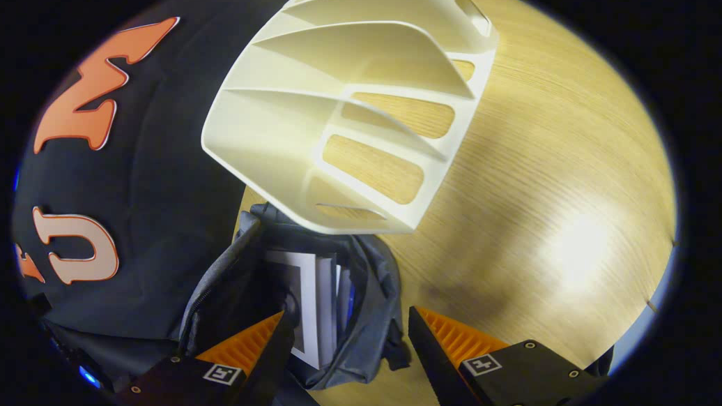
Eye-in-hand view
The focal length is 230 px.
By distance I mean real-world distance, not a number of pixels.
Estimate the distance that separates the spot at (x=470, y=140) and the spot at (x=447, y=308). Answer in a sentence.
They're about 19.9 centimetres apart.
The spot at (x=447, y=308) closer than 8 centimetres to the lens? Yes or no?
No
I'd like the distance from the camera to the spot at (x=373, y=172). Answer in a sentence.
It's about 26.4 centimetres away.
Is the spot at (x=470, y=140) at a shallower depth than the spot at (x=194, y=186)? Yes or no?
Yes
